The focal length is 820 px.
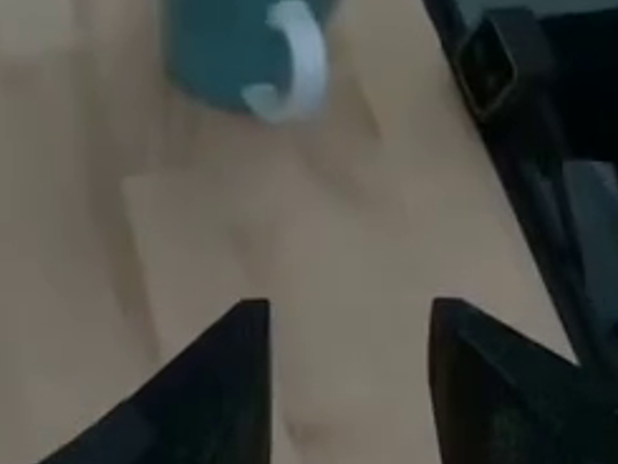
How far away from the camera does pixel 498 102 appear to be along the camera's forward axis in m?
0.428

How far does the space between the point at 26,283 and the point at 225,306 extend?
0.301 ft

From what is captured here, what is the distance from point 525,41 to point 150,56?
0.196 meters

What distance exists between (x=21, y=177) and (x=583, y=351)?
0.951ft

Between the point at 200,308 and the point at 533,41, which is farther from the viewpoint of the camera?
the point at 533,41

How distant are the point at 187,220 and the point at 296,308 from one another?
0.223 feet

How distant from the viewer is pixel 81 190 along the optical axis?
39.3 cm

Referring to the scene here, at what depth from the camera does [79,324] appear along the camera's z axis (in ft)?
1.206

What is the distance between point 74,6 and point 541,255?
0.923 feet

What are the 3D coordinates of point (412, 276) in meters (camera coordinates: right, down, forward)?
(0.051, 0.022, 0.412)

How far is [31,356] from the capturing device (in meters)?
0.358

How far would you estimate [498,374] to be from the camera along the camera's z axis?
0.082 m

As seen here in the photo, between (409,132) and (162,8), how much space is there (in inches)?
5.81

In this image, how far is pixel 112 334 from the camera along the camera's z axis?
1.211 ft

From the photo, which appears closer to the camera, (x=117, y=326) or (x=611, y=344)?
(x=117, y=326)

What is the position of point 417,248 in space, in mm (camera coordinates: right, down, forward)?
(55, 8, 418)

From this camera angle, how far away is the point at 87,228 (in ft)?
1.267

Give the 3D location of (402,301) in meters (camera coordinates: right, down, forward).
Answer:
(0.045, 0.034, 0.405)

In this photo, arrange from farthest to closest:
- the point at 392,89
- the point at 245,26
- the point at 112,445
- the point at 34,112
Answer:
the point at 392,89 → the point at 34,112 → the point at 245,26 → the point at 112,445

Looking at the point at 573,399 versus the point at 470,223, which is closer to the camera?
the point at 573,399

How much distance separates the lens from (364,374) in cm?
38.6

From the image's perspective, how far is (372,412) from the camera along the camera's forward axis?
1.247 feet

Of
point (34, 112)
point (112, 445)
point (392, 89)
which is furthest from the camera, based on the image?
point (392, 89)
